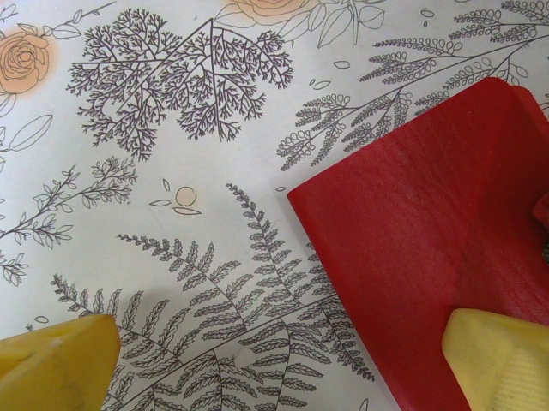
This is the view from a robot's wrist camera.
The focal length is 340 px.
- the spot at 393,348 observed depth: 96 mm
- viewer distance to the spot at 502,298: 93 mm
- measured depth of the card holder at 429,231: 97 mm
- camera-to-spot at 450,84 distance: 112 mm
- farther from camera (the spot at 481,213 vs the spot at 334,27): the spot at 334,27
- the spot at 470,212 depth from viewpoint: 96 mm
